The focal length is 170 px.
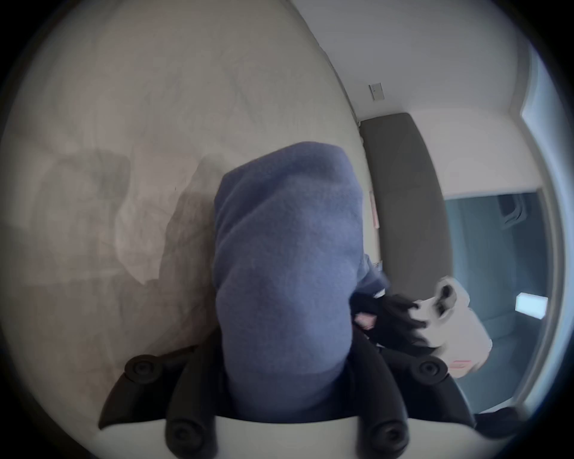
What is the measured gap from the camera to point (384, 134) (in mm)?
1075

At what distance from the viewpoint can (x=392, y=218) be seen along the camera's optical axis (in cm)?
96.2

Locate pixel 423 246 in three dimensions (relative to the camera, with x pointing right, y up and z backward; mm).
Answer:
(832, -97, -817)

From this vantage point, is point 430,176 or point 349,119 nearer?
point 349,119

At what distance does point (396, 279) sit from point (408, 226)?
343 millimetres

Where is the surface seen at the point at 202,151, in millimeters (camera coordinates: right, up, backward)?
(-48, 44, -82)

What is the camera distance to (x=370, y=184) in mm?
1014

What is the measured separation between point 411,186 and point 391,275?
23.79 inches

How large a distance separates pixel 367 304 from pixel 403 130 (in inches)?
57.44

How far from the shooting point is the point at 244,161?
0.109 metres

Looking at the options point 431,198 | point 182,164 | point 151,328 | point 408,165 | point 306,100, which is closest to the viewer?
point 151,328

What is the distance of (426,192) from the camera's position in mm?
852

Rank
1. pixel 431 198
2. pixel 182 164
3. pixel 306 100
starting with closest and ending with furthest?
pixel 182 164, pixel 306 100, pixel 431 198

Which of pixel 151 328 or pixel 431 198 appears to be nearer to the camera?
pixel 151 328

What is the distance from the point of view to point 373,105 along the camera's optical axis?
1.053m

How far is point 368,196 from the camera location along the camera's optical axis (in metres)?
0.816

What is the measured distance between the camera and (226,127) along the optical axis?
0.314ft

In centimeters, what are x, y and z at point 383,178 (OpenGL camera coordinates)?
(68.0, 36.7, -104.0)

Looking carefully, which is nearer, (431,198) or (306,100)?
(306,100)

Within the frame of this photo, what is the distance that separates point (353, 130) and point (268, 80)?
76.0cm

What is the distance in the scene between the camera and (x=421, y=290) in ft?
2.520

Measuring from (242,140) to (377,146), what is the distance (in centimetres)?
136.6

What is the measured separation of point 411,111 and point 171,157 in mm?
1780
